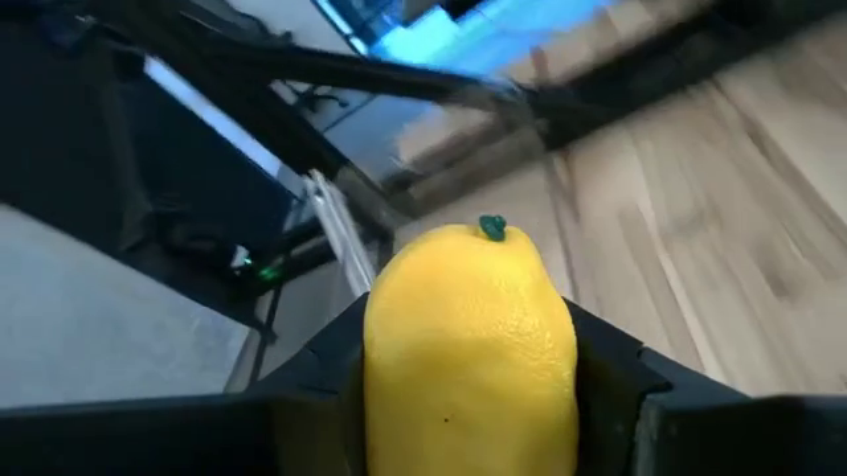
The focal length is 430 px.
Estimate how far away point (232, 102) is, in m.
0.342
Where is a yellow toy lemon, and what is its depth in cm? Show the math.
Pixel: (471, 339)
Endpoints: (364, 346), (575, 346)
Apparent size = 575 - 364 = 211 px
Physical size ≈ 3.8 cm
Distance from the camera = focal length · physical size / apparent size = 430 · 3.8 / 211 = 7.7 cm
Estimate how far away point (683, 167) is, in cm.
29.9
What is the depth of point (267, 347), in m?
1.988
